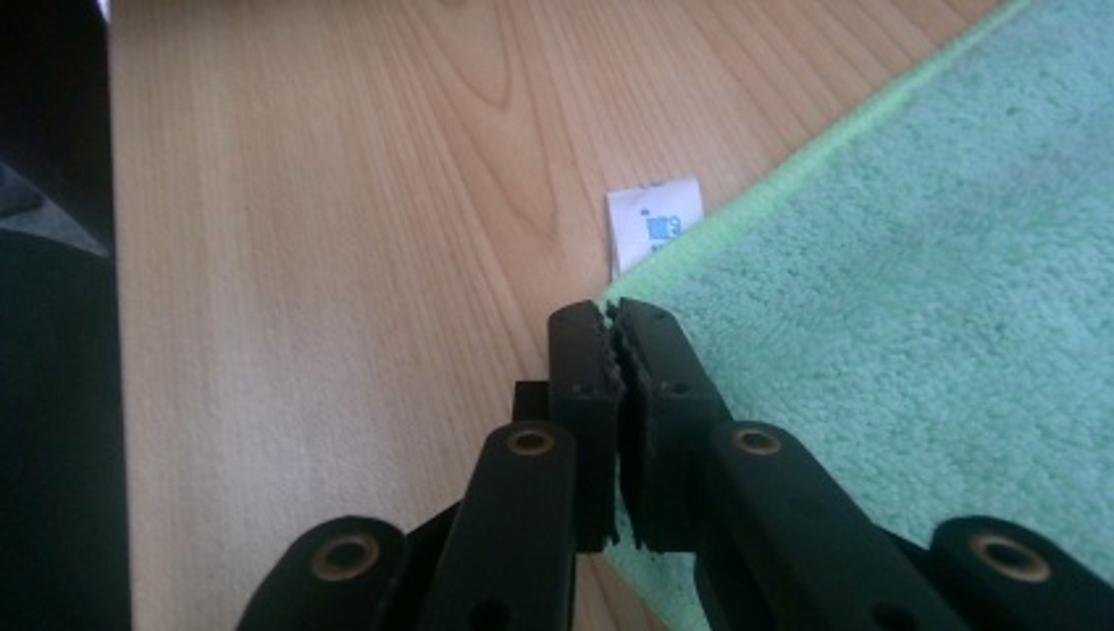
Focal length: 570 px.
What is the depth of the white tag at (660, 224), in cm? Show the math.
Actual span ≈ 2.1 cm
Opposite edges: (612, 234), (703, 216)
Span in pixels = √((703 − 612)² + (234 − 216)²) = 93 px
Distance = focal length × actual span / span in pixels = 570 × 2.1 / 93 = 12.9 cm
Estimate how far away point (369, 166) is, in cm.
14.1
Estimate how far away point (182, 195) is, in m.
0.142
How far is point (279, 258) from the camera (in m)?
0.133
